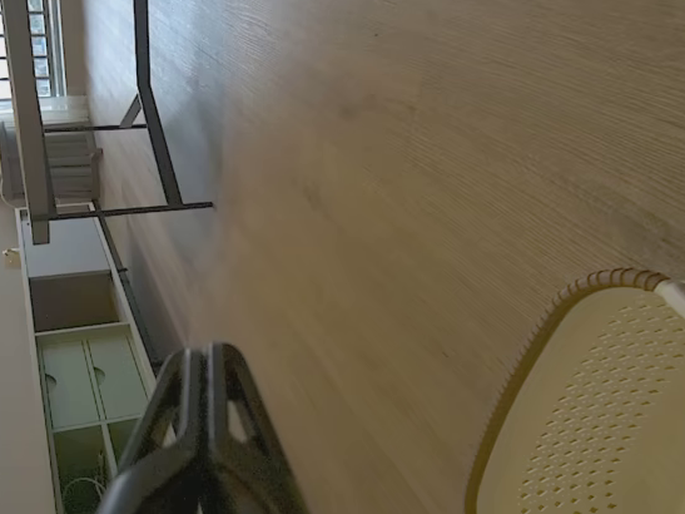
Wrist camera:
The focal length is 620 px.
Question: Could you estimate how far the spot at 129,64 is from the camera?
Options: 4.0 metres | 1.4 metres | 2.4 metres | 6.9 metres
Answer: 2.4 metres

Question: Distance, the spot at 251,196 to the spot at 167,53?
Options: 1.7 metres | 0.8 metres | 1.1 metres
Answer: 0.8 metres

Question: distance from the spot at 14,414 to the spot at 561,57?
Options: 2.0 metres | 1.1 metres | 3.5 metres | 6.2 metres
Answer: 2.0 metres

